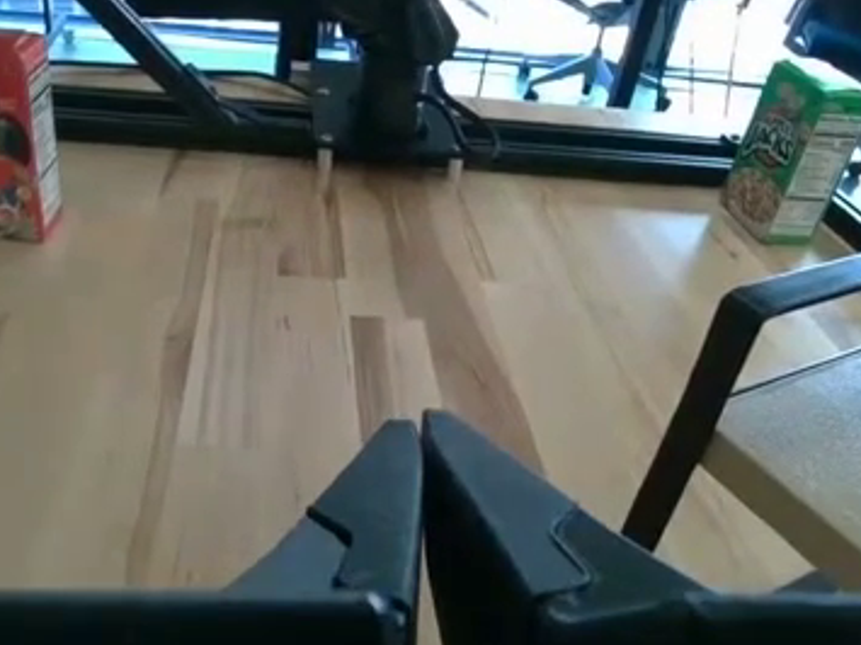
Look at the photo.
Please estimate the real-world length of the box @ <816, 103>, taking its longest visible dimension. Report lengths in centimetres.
~12.9 centimetres
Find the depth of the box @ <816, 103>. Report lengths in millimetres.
~558 millimetres
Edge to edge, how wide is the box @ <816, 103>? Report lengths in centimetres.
~7.8 centimetres
